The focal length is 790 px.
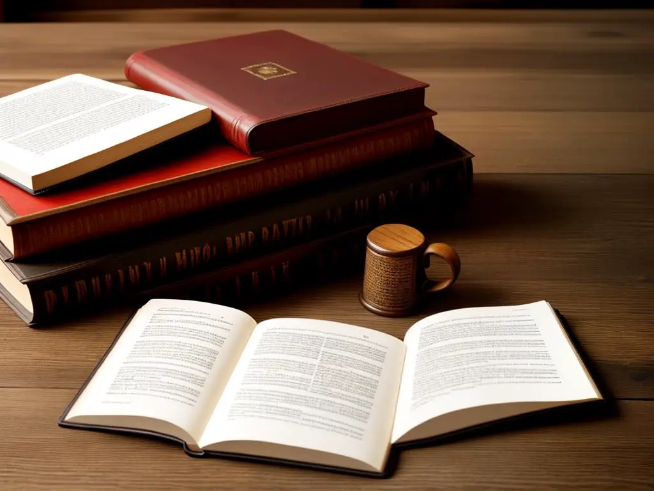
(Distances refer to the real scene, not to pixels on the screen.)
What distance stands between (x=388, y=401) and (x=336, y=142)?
0.41 m

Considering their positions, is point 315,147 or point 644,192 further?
point 644,192

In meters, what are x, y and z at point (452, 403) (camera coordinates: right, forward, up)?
(0.12, 0.77, -0.16)

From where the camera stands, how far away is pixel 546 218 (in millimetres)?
1190

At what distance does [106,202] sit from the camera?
927mm

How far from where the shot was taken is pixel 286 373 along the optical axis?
813mm

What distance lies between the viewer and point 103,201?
0.92 metres

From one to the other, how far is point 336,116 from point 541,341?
40 centimetres

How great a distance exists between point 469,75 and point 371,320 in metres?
0.91

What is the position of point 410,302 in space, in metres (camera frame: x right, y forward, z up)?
(0.10, 0.97, -0.07)

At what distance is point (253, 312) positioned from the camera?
3.23 feet

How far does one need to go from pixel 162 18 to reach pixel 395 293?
194cm

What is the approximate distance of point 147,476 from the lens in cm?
73

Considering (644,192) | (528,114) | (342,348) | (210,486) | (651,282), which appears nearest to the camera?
(210,486)

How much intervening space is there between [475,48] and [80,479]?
1.46 m

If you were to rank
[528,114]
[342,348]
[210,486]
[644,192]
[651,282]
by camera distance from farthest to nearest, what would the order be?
1. [528,114]
2. [644,192]
3. [651,282]
4. [342,348]
5. [210,486]

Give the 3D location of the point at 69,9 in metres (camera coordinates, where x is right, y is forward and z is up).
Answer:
(-0.93, 2.84, 0.85)

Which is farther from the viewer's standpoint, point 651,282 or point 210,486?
point 651,282

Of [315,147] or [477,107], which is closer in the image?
[315,147]

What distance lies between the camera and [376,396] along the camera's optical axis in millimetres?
800

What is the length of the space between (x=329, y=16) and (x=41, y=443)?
175cm

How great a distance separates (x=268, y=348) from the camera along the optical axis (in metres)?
0.85

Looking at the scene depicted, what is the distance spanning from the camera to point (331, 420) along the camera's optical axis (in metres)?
0.76
